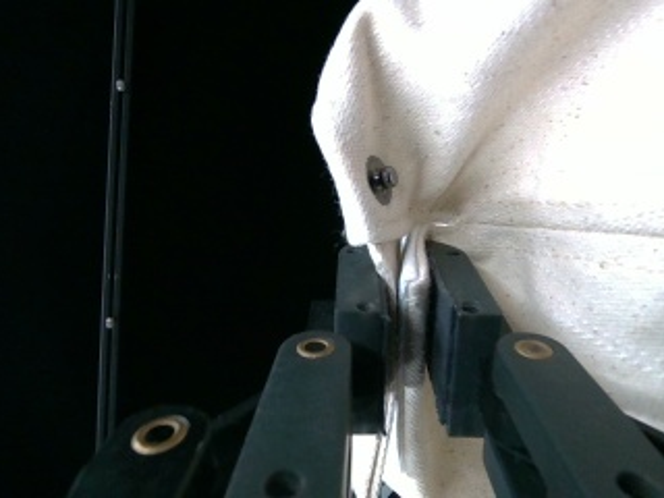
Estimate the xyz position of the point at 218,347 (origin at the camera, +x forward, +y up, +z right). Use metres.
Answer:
(1.113, -0.239, -0.271)

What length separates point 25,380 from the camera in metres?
0.972

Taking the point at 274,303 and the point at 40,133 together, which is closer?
the point at 40,133

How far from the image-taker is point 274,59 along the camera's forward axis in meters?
1.055

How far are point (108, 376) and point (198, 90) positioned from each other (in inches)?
25.91

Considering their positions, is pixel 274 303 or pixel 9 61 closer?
pixel 9 61

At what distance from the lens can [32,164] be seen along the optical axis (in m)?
0.914

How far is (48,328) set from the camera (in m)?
0.972

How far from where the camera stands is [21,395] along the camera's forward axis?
3.193 feet

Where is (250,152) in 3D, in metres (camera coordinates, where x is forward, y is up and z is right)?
(1.067, 0.226, -0.188)

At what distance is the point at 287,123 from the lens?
1089 mm

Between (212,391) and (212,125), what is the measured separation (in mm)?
633

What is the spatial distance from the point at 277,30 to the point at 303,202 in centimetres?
40.3

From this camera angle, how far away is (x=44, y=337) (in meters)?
0.972

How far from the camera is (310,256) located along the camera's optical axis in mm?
1166

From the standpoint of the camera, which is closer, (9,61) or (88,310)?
(9,61)

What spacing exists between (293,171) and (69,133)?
0.469m

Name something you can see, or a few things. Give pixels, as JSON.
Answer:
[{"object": "cloth", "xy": [650, 208]}, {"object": "small metal eyelet", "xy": [384, 175]}]
